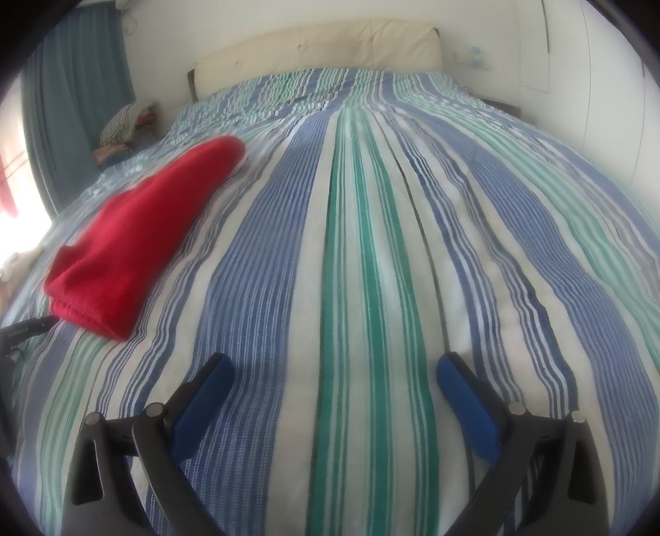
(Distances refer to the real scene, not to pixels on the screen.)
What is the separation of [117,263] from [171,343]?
9.1 centimetres

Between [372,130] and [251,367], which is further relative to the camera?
[372,130]

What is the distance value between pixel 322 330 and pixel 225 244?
10.1 cm

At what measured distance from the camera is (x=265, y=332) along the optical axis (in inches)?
4.42

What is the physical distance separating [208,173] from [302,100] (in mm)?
976

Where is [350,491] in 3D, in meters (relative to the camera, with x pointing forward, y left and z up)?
(0.066, -0.006, -0.072)

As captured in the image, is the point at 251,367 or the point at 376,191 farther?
the point at 376,191

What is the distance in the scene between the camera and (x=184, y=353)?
109 mm

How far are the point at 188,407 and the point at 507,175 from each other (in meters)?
0.277

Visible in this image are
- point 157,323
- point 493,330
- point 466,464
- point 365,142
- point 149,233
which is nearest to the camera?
point 466,464

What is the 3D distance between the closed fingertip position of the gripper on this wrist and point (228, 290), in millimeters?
68

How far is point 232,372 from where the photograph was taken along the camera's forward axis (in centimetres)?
9.9

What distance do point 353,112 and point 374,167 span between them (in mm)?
299

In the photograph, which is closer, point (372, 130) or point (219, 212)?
point (219, 212)

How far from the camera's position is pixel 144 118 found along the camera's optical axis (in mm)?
1306

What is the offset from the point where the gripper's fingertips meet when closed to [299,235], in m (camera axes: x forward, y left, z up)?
(0.027, 0.022, 0.067)

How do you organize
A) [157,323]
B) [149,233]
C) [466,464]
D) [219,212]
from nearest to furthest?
1. [466,464]
2. [157,323]
3. [149,233]
4. [219,212]

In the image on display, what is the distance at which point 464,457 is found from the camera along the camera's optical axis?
66 millimetres

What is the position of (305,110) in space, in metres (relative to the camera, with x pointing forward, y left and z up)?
(0.710, 0.092, 0.585)

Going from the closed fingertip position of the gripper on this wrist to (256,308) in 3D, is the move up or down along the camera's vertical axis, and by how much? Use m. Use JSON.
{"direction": "up", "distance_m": 0.024}

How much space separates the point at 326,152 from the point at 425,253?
18.6cm

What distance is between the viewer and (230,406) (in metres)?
0.091

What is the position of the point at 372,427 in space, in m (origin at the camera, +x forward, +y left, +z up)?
(0.080, -0.014, -0.052)

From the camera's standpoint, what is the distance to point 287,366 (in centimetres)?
10.0

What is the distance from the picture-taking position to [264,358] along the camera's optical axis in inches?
4.09

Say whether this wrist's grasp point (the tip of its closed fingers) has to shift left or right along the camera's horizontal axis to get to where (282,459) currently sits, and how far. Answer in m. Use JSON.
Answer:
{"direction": "left", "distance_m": 0.019}

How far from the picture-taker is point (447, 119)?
0.332 meters
